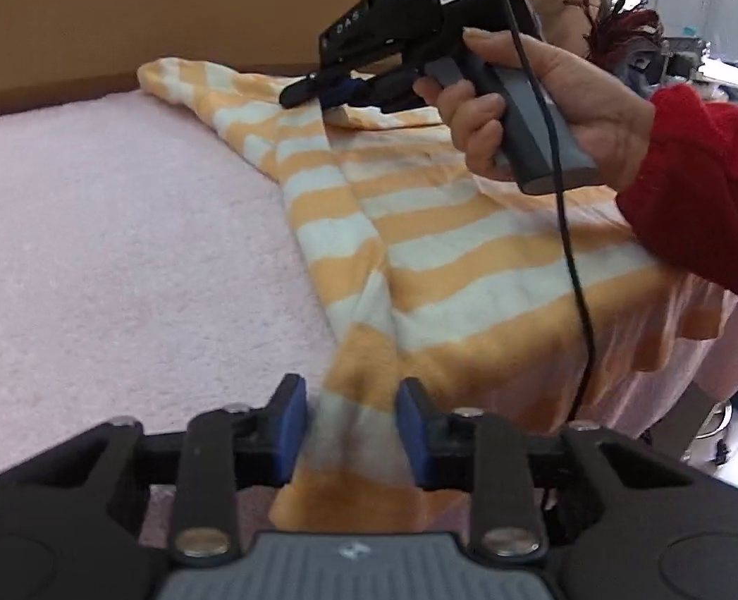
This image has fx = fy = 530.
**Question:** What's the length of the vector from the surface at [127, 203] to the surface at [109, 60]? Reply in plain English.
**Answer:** 0.277 m or so.

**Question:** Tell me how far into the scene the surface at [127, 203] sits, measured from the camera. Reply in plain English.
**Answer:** Around 0.277 m.

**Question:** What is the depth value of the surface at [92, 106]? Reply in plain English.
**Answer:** Looks like 0.420 m.

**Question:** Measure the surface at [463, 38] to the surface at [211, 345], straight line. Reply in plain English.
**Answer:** Roughly 0.242 m.

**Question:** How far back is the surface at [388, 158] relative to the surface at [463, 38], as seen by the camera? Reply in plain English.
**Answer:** Just about 0.051 m.

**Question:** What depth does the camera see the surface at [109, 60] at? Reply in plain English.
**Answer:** Roughly 0.444 m.

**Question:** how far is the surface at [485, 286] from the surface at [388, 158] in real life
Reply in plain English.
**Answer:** 0.151 m

